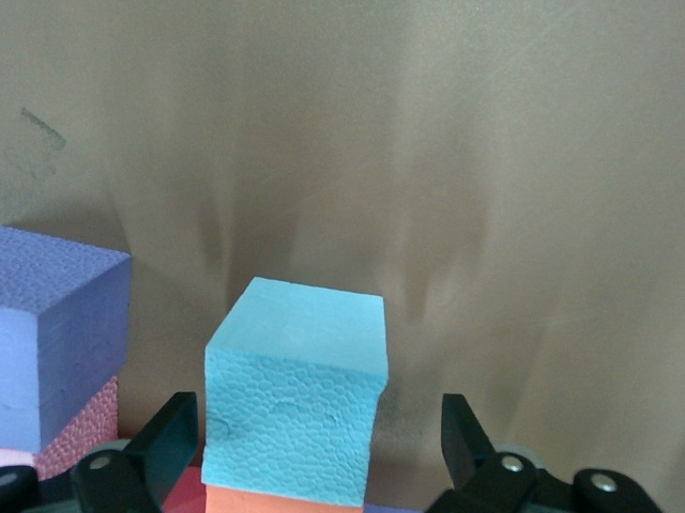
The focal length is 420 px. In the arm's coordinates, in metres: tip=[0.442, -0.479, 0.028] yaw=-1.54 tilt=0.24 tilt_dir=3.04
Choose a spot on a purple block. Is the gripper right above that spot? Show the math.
Purple block: pixel (65, 289)
Where the gripper would land: (319, 417)
Offset right in the picture ≈ -0.089 m
Offset up in the picture ≈ 0.056 m
Picture right, in the arm's axes = (cos(yaw), sin(yaw)) = (cos(-1.54), sin(-1.54)) = (0.031, -1.000)
Picture up, in the arm's axes = (-sin(yaw), cos(yaw)) = (1.000, 0.031)
Move = offset right · picture right + offset up · picture up = -0.089 · (0.031, -1.000) + 0.056 · (1.000, 0.031) = (0.053, 0.091) m
New position = tip + move = (0.442, -0.479) + (0.053, 0.091) = (0.495, -0.388) m
Length of the move = √(0.053² + 0.091²) = 0.105 m
Lined up (within 0.02 m)? 0.105 ≥ 0.02, so no
